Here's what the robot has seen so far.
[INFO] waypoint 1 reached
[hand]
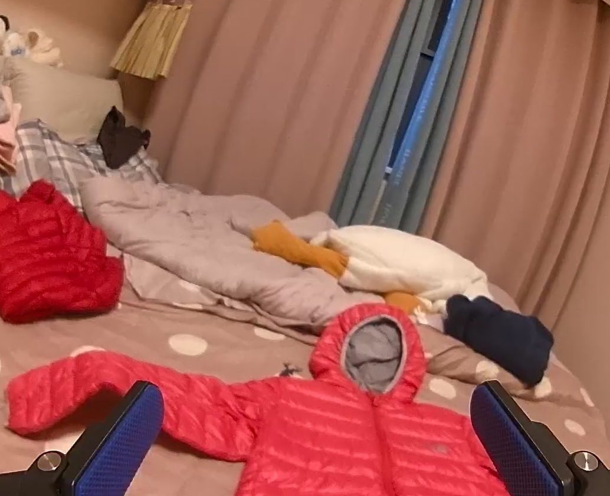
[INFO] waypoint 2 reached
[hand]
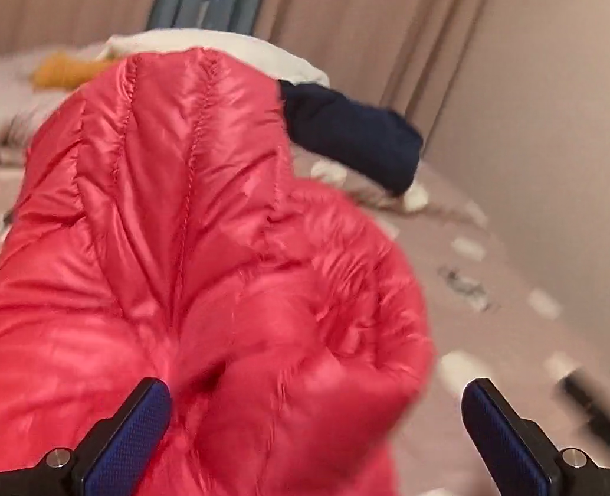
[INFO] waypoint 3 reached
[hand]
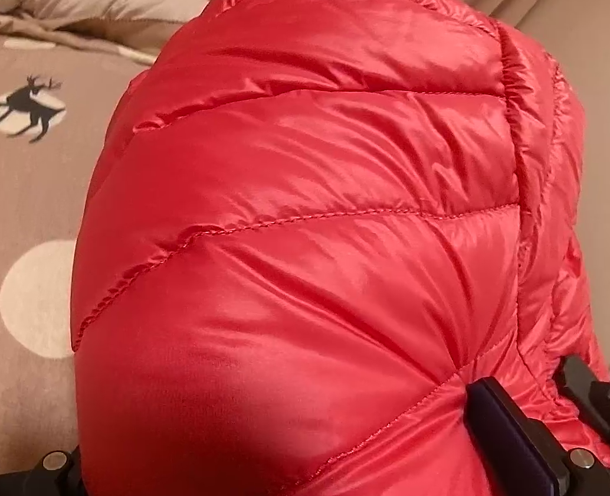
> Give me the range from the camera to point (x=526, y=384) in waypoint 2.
0.34 metres.
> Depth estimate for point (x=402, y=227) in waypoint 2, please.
0.63 metres.
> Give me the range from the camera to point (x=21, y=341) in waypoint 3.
0.12 metres.
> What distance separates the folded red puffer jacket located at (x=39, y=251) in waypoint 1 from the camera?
0.54 metres.
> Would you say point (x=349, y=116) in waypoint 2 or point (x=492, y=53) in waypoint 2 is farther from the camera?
Point (x=492, y=53) in waypoint 2.
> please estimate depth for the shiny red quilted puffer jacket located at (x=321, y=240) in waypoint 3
0.07 metres.
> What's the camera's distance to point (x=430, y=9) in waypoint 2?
1.25 metres.
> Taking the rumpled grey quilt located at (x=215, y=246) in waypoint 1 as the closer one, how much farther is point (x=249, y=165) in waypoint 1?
0.63 metres.
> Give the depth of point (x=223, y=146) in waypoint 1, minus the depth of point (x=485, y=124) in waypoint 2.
0.36 metres.
